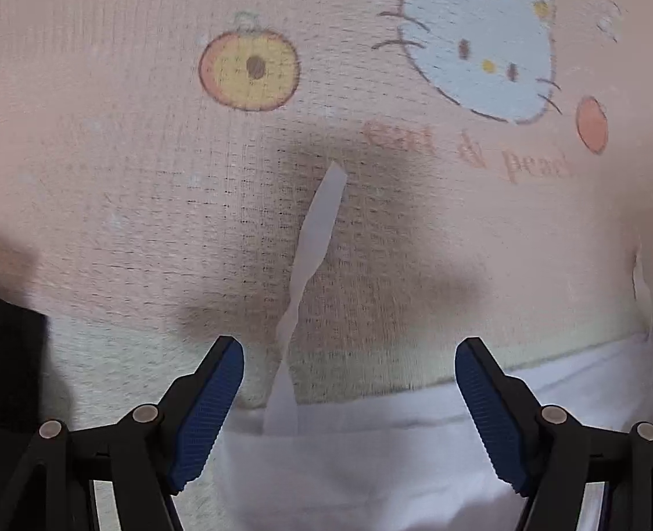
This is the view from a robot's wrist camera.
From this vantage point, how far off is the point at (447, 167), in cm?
Close to 24.7 cm.
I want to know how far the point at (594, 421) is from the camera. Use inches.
Depth: 7.8 in.
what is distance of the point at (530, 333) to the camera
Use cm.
That's 21.4 cm.
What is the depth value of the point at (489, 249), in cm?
It's 23.1 cm away.
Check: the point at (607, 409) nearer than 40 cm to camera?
Yes
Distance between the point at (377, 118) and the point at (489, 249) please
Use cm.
Somewhere around 12.3 cm.
